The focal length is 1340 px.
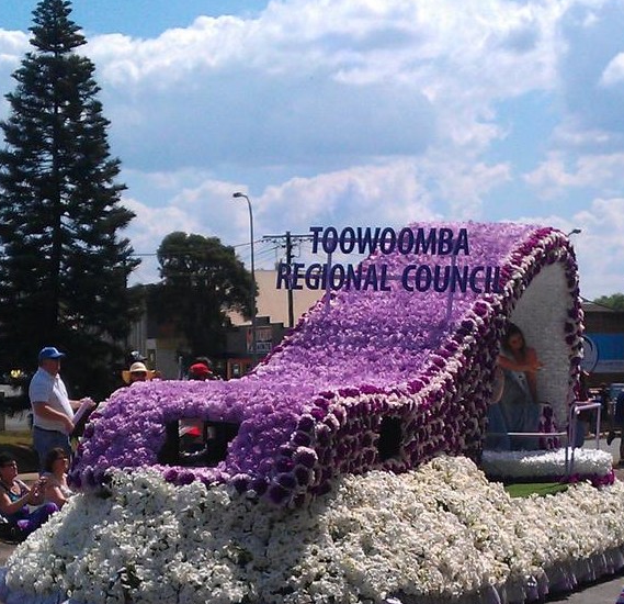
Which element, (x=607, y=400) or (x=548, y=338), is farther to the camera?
(x=607, y=400)

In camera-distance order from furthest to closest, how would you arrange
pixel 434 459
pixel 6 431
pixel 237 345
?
pixel 237 345
pixel 6 431
pixel 434 459

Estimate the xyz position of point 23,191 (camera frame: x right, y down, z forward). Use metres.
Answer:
(-8.63, -3.30, 40.51)

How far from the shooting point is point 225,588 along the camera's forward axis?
9231 millimetres

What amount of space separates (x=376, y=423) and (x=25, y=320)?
103 feet

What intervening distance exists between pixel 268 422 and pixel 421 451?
190 cm

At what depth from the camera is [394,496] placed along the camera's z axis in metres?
10.1

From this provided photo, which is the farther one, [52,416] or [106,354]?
[106,354]

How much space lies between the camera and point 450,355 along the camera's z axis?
11977mm

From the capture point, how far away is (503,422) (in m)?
14.3

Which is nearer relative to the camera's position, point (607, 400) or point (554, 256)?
point (554, 256)

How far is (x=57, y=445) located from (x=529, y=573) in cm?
605

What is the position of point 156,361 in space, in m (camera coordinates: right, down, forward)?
(-8.40, 3.23, 72.80)

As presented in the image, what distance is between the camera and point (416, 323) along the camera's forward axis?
12.6 meters

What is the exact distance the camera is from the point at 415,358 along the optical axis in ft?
39.5

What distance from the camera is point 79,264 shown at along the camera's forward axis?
40896 mm

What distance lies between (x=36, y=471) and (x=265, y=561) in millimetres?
26748

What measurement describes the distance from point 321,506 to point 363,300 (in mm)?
3893

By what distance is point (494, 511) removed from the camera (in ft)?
36.1

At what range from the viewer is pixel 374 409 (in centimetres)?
1045

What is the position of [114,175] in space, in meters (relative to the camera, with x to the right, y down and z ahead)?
(-6.04, -3.88, 41.38)

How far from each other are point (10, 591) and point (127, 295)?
31516 millimetres

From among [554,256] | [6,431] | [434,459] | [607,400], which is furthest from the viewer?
[6,431]
